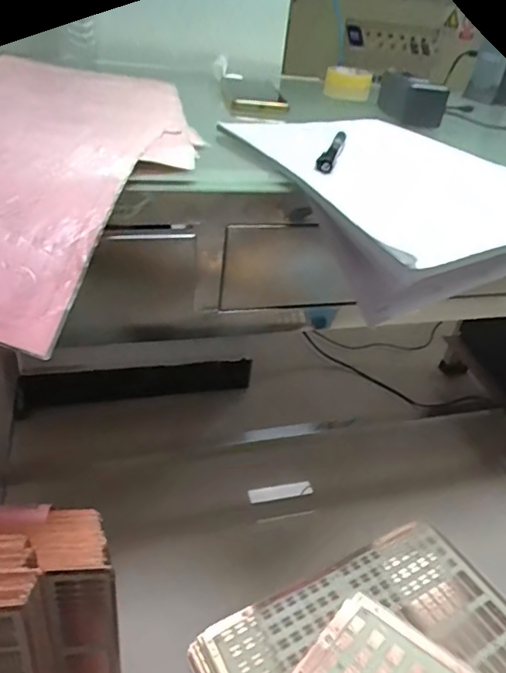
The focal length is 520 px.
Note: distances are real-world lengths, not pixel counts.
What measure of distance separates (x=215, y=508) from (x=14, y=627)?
2.140ft

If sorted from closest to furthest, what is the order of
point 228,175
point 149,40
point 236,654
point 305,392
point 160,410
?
point 236,654
point 228,175
point 149,40
point 160,410
point 305,392

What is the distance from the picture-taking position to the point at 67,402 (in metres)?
1.214

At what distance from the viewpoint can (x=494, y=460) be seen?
1.186m

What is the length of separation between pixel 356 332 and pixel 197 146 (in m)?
1.002

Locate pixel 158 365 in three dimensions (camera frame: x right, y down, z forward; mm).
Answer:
(-227, 71, 1253)

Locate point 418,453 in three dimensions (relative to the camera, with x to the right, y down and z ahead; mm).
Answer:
(376, 266, 1184)

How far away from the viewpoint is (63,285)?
1.158 ft

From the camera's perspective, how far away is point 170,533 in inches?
40.18

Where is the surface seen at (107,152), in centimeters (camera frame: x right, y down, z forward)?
(-11.7, -14.8, 41.6)

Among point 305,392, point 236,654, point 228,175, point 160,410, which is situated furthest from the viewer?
point 305,392

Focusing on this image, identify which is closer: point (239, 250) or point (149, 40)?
point (239, 250)

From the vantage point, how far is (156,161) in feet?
1.381

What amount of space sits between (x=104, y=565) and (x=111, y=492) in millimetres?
524

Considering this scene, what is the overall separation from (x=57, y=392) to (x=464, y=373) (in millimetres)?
1110

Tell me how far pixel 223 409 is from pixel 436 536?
3.016ft

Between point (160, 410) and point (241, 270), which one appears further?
point (160, 410)

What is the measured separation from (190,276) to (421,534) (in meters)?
0.314

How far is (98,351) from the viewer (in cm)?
113.8

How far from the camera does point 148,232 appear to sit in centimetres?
40.9

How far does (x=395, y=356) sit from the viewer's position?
4.842ft

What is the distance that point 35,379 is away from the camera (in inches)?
44.17
